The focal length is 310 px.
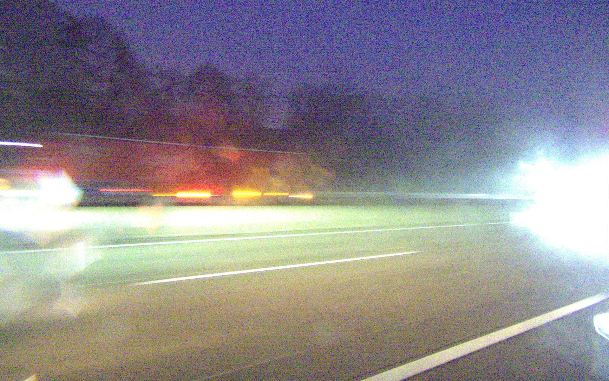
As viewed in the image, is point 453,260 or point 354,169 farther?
point 354,169

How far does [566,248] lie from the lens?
339 inches

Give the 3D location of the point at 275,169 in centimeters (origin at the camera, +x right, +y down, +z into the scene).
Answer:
(-255, -180, 2520)

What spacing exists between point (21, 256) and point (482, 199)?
2407cm

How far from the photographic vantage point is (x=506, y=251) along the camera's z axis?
8.22m

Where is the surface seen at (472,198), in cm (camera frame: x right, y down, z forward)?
(1129, 35, 2134)

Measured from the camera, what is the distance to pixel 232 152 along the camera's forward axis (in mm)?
23355

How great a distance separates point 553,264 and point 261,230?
27.6 ft

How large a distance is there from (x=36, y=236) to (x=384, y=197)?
46.3ft

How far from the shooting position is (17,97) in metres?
40.5

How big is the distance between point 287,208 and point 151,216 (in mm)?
4780

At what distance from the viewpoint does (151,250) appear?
745cm

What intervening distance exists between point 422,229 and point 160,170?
17.0 m

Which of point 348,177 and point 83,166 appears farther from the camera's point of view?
point 348,177

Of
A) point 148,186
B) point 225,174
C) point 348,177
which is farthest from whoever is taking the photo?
point 348,177

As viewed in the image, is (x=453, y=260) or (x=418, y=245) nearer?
(x=453, y=260)

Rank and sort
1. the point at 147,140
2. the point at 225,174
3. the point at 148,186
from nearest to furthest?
the point at 148,186 → the point at 147,140 → the point at 225,174

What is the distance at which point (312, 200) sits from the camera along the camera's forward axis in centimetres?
1479

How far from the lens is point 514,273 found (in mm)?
5964

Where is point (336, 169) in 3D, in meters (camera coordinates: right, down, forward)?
(4.85, -3.63, 50.68)

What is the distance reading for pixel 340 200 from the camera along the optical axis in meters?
15.7

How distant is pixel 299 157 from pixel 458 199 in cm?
1253

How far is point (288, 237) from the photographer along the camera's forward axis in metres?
9.64
